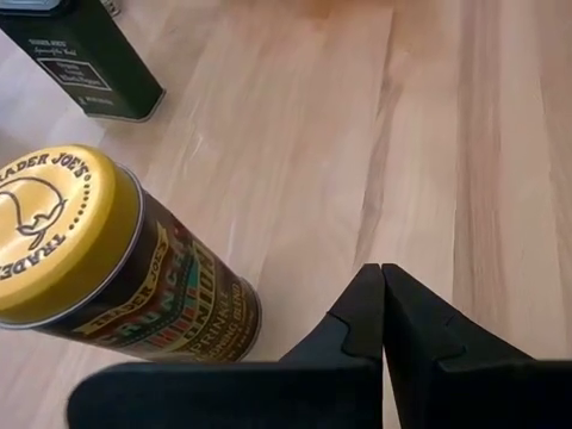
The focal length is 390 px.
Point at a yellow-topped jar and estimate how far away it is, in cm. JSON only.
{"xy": [82, 267], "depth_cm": 9.0}
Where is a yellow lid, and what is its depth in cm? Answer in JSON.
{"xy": [45, 222], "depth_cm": 9.3}
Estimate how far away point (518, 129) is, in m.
0.213
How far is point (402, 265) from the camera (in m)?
0.186
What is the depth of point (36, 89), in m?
0.303
